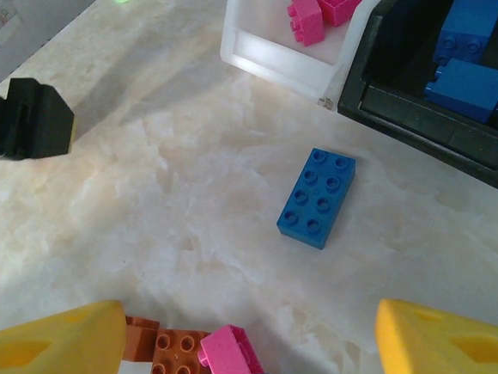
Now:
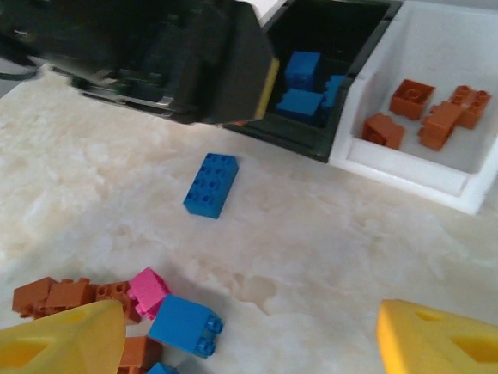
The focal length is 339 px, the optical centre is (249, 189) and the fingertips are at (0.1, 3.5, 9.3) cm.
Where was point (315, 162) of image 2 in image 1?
[490, 189]
